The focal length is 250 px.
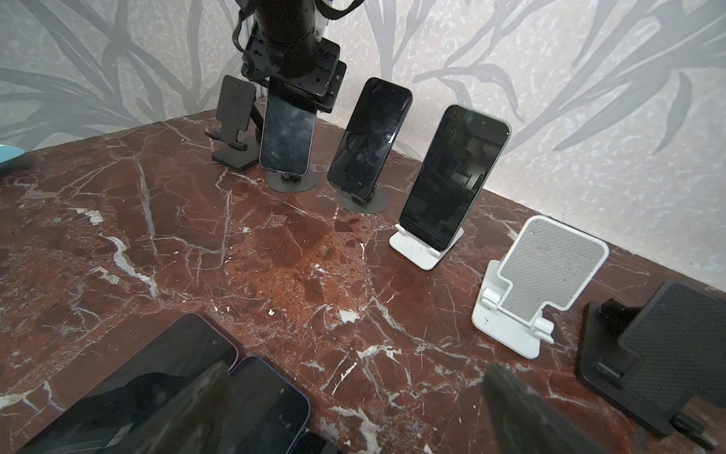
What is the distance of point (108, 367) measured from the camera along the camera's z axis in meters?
0.208

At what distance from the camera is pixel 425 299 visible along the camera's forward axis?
292 millimetres

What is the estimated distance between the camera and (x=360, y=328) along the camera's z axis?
0.257 metres

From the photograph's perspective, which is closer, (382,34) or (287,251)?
(287,251)

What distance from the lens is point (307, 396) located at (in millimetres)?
211

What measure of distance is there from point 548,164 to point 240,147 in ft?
1.726

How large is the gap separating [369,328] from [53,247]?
14.00 inches

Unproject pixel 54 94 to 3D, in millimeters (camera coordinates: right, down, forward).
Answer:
(-533, -224, 452)

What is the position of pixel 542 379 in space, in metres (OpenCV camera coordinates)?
(0.181, 0.135, 0.245)

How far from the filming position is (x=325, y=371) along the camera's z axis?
226mm

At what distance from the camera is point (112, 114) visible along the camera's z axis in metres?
0.524

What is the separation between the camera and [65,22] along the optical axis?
428 millimetres

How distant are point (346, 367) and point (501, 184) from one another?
0.451 meters

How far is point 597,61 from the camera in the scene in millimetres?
365

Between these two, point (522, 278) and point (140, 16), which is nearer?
point (522, 278)

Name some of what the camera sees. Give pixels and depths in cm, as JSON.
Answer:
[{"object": "dark phone", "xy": [287, 134], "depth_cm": 36.5}, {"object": "round-based black stand", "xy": [290, 184], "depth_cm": 42.0}]

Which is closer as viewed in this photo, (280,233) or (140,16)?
(280,233)

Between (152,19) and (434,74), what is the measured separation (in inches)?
22.46
